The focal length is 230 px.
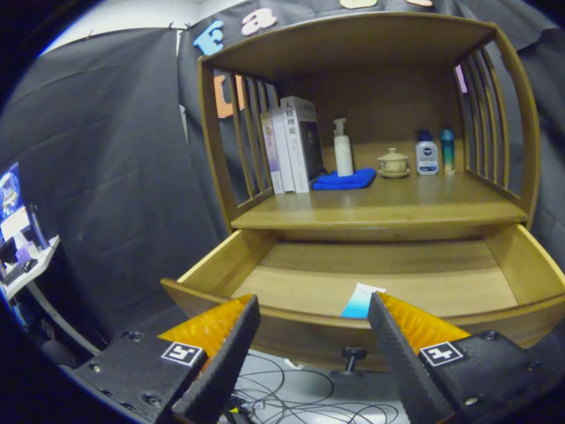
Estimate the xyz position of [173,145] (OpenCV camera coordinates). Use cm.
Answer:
(-60.5, -39.9, 106.5)

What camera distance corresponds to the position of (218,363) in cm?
6.8

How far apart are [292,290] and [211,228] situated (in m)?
1.003

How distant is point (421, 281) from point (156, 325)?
1.231m

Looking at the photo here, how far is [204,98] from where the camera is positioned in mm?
349

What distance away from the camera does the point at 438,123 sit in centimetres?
46.6

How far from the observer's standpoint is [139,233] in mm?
936

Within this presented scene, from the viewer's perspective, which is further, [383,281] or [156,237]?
[156,237]

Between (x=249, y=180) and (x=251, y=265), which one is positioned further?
(x=249, y=180)

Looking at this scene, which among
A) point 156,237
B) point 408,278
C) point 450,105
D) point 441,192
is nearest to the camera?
point 408,278

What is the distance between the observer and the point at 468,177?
42.2 cm

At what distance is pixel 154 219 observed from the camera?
3.306ft

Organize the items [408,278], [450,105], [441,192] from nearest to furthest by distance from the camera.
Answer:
[408,278]
[441,192]
[450,105]

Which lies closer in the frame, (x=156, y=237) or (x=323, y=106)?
(x=323, y=106)

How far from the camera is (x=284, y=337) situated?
0.621 feet

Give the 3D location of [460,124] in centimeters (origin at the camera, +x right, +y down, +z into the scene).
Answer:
(48.5, -28.6, 43.2)

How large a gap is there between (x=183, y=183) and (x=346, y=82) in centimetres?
96.2

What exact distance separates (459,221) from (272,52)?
19.59 inches

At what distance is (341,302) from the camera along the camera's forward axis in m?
0.301

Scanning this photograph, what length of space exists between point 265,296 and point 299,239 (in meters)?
0.204

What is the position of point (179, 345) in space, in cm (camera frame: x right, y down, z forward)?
(-4.8, 6.6, 7.3)

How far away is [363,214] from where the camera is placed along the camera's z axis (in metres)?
0.348

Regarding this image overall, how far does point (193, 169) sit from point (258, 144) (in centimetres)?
76.6
